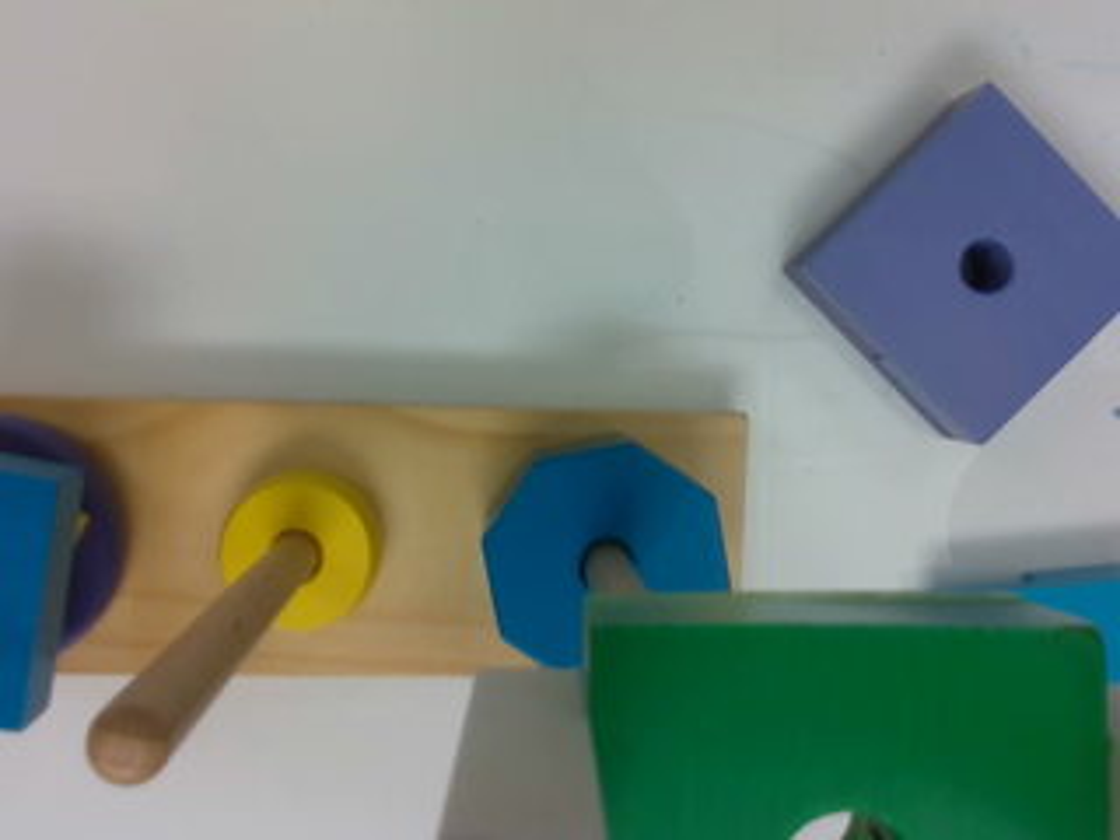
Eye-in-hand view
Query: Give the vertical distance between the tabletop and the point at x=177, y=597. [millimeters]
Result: 20
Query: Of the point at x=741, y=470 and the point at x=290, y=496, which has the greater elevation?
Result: point at x=290, y=496
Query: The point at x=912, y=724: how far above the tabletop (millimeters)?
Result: 255
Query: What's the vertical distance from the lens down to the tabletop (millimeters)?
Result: 355
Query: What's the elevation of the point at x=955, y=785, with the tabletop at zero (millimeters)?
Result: 256
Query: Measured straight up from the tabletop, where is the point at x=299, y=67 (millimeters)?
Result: 0
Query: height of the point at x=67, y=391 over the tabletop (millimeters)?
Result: 0
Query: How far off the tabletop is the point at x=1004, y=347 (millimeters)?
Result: 26
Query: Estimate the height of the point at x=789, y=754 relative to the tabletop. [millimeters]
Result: 254
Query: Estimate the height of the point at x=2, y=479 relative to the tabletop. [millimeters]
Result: 79
